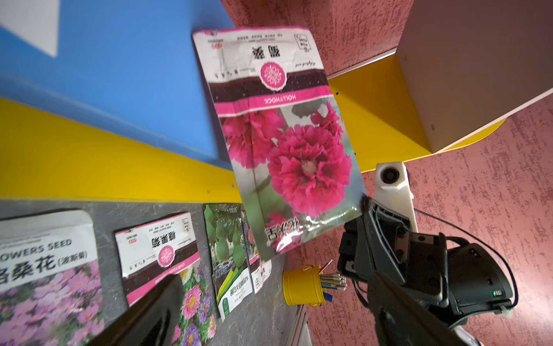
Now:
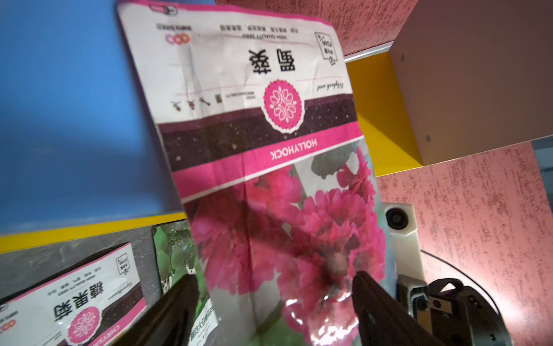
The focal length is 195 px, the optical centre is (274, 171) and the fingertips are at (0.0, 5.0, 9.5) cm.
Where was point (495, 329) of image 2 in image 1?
[494, 277]
